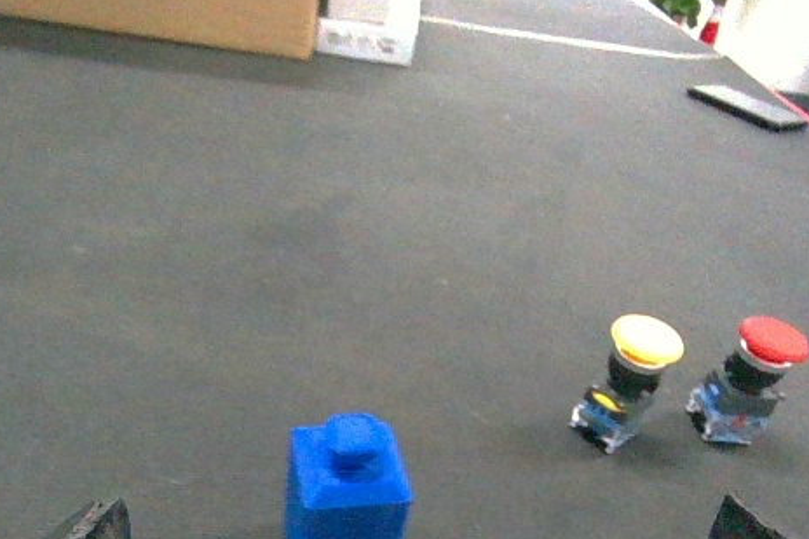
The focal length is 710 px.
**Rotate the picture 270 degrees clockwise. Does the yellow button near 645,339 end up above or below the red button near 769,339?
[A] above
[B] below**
B

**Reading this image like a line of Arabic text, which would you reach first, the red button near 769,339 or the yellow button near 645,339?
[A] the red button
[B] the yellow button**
A

